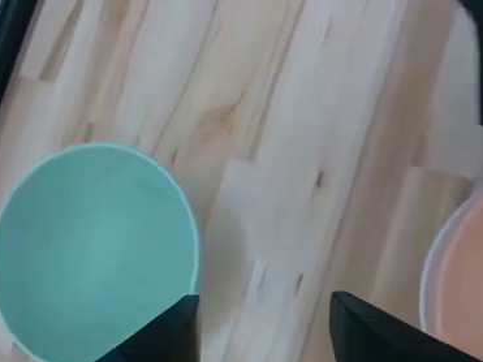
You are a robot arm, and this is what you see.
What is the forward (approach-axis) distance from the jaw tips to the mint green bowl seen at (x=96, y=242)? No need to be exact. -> 22 centimeters.
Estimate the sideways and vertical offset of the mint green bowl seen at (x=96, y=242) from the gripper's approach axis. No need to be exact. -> 11 centimeters to the left, 6 centimeters down.
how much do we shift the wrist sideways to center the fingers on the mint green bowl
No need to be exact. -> 11 centimeters to the left.
